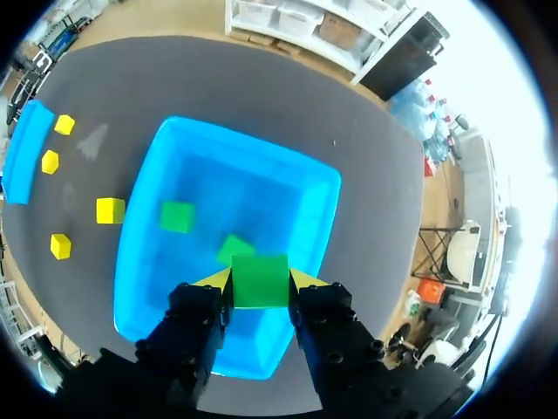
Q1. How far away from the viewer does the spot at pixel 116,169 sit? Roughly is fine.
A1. The spot at pixel 116,169 sits about 19 cm away.

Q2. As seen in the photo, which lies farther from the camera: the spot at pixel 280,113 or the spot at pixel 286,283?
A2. Farther: the spot at pixel 280,113

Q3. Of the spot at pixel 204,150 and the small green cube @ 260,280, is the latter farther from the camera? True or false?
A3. false

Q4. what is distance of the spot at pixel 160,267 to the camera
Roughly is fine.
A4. The depth is 18 cm.

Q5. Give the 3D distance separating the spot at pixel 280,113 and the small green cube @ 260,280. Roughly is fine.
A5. It comes to 21 cm.

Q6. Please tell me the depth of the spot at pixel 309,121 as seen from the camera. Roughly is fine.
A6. Its depth is about 24 cm.

